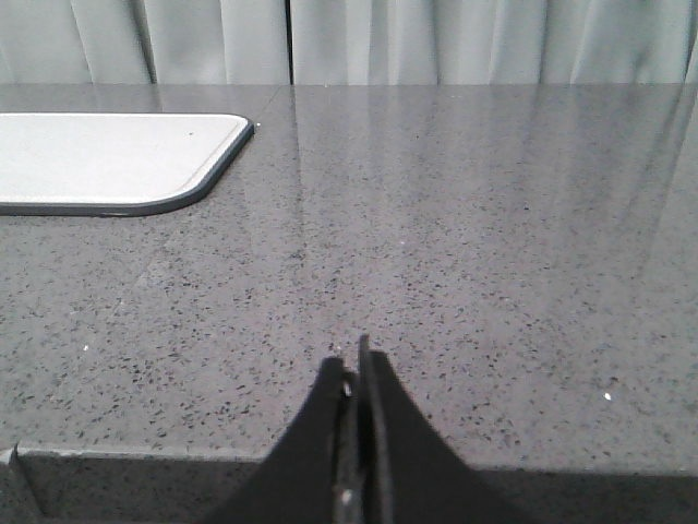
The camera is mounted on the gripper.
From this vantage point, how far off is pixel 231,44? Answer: roughly 28.3 inches
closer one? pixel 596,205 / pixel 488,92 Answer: pixel 596,205
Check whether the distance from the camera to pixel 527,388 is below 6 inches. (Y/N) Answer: N
